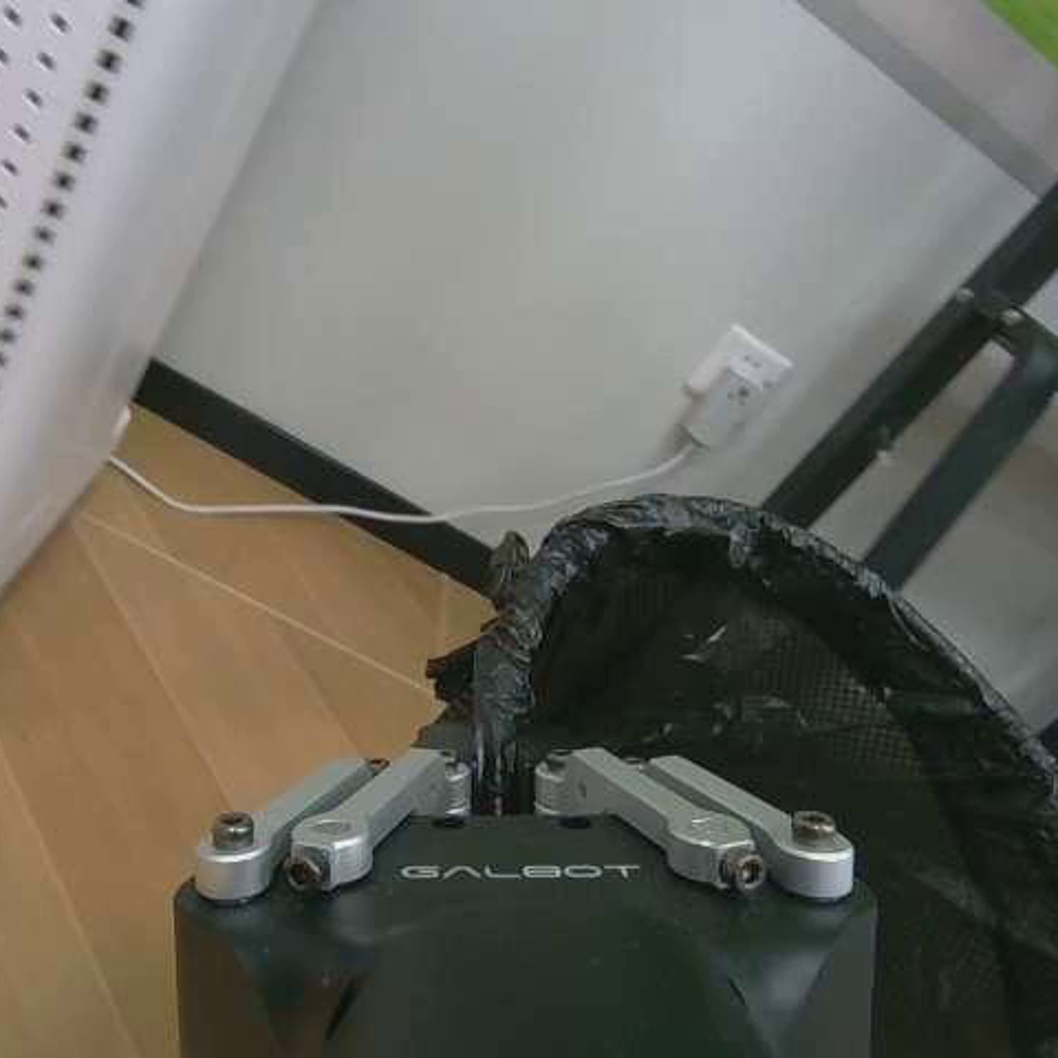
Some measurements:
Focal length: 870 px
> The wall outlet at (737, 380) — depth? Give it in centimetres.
92.5 centimetres
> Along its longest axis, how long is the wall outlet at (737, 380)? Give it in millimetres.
120 millimetres
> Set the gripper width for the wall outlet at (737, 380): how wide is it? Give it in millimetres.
81 millimetres
